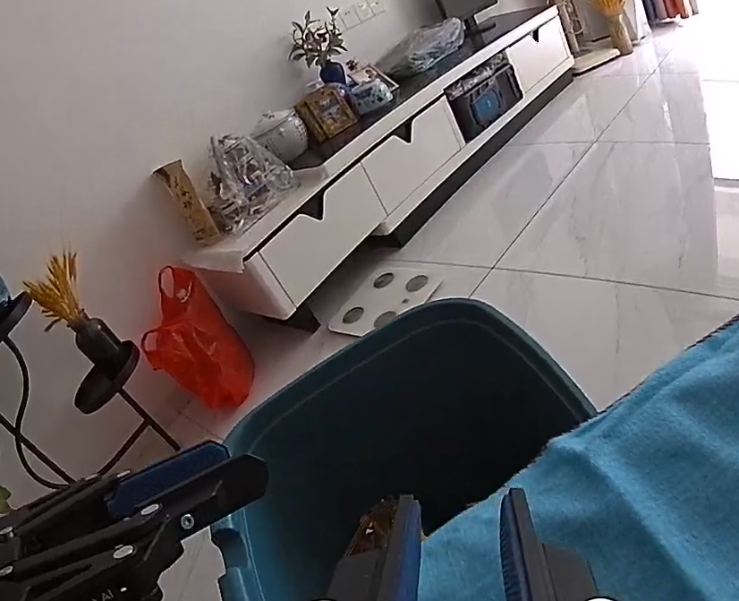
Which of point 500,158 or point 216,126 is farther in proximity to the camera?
point 500,158

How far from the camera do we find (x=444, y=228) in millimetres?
1874

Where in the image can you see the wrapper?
[377,528]

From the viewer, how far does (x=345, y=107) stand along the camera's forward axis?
73.25 inches

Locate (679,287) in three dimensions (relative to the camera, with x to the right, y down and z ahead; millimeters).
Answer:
(737, -50, 1172)

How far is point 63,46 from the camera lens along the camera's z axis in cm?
137.8

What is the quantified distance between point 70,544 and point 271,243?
1446 mm

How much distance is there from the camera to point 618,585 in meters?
0.12

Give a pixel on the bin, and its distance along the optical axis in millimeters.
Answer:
(400, 402), 350 millimeters

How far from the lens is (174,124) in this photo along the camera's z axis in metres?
1.66

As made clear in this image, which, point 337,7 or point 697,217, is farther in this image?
point 337,7

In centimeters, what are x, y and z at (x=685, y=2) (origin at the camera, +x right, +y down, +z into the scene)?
(189.5, -201.7, 272.8)

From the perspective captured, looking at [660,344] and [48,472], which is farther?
[48,472]

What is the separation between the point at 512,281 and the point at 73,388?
134.9 cm

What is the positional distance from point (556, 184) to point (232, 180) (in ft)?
3.51

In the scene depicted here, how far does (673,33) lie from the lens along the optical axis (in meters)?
2.67

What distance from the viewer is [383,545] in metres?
0.10

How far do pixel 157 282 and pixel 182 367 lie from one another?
290 millimetres

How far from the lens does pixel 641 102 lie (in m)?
2.08
